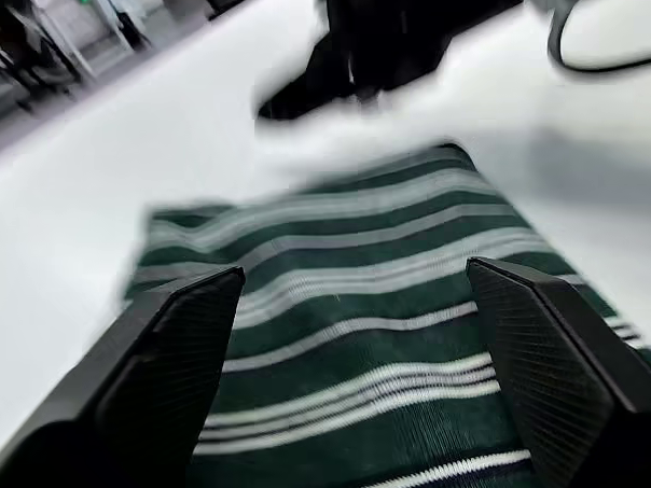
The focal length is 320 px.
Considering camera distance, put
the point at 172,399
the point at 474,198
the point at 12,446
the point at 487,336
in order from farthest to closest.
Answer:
1. the point at 474,198
2. the point at 487,336
3. the point at 172,399
4. the point at 12,446

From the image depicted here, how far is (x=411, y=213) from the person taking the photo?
171mm

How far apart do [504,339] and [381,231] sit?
0.094 m

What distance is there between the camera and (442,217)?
6.42 inches

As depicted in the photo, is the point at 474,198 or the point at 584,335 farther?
the point at 474,198

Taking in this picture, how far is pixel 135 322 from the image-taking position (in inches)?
2.44

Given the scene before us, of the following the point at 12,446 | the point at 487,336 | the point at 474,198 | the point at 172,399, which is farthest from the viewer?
the point at 474,198

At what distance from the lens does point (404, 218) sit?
16.9cm

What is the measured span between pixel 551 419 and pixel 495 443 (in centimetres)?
2.9

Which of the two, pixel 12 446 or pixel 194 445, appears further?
pixel 194 445

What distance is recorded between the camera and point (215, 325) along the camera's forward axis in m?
0.083

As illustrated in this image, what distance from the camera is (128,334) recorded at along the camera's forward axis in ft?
0.194

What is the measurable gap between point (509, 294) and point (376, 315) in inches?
2.18

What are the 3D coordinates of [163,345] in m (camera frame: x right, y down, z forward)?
(-0.031, 0.019, 0.062)

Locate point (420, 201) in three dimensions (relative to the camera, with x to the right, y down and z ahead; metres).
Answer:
(0.052, -0.023, 0.176)

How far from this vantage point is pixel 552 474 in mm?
59

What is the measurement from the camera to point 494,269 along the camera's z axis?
8.5 cm

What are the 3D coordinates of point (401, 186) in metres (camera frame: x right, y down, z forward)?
(0.044, -0.033, 0.189)

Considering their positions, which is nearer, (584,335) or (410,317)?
(584,335)

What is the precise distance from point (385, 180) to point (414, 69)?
59mm

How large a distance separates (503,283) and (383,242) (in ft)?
0.270

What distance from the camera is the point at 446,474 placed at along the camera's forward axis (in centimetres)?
8.0
